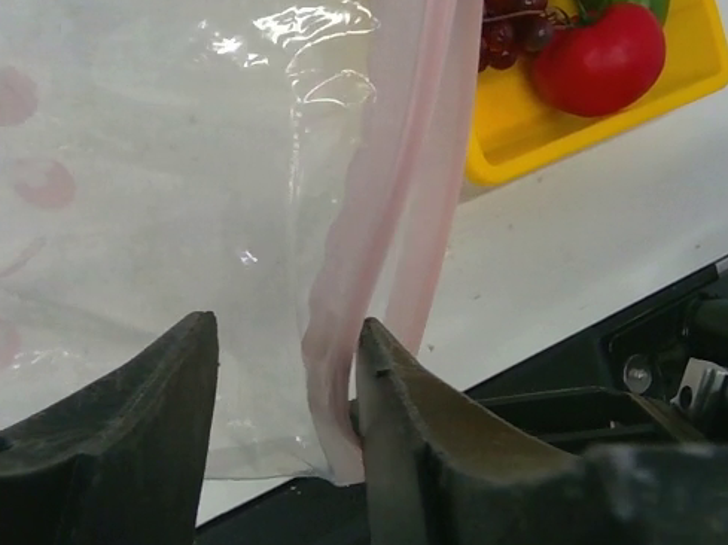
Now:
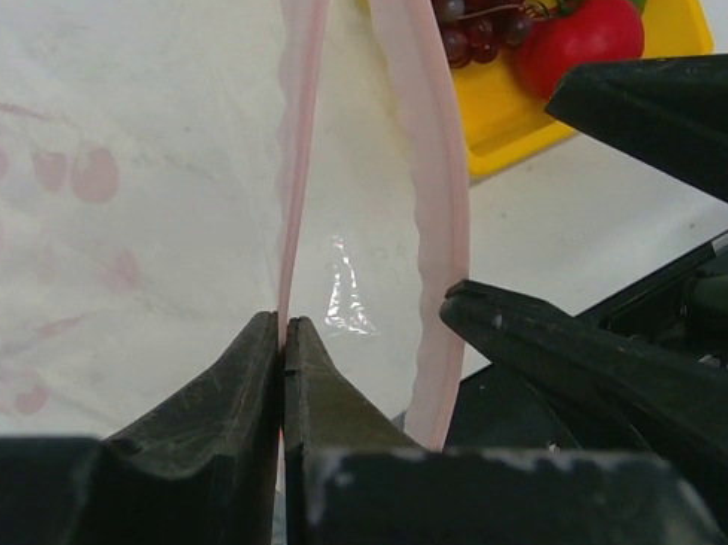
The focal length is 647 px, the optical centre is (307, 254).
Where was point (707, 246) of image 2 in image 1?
[711, 268]
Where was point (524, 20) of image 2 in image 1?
[546, 27]
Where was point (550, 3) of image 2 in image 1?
[571, 12]
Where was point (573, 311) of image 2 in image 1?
[576, 328]
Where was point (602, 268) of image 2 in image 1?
[607, 286]
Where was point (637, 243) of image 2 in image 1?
[644, 261]
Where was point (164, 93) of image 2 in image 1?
[171, 81]
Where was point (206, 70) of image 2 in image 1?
[215, 61]
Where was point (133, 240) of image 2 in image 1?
[130, 233]
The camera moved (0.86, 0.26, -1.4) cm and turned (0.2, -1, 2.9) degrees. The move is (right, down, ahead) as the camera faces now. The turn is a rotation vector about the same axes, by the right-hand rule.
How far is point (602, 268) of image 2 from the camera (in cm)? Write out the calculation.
Same point in image 1: (607, 286)
Lens distortion: small
Corrected for the turn = (607, 286) rotated by (-0.2, 1, -2.9) degrees = (622, 273)
Disparity in x = 622 - 602 = 20 px
Pixels from centre = 622 - 307 = 315 px
Depth = (focal length · move right - pixels from centre · move ahead) / disparity = (647 · 0.86 - 315 · (-1.4)) / 20 = (556.42 - (-441)) / 20 = 997.42 / 20 = 49.9 cm
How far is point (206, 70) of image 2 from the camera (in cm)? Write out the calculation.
Same point in image 1: (215, 61)
Lens distortion: small
Corrected for the turn = (215, 61) rotated by (-0.2, 1, -2.9) degrees = (217, 69)
Disparity in x = 217 - 206 = 11 px
Pixels from centre = 217 - 307 = -90 px
Depth = (focal length · move right - pixels from centre · move ahead) / disparity = (647 · 0.86 - (-90) · (-1.4)) / 11 = (556.42 - 126) / 11 = 430.42 / 11 = 39.1 cm
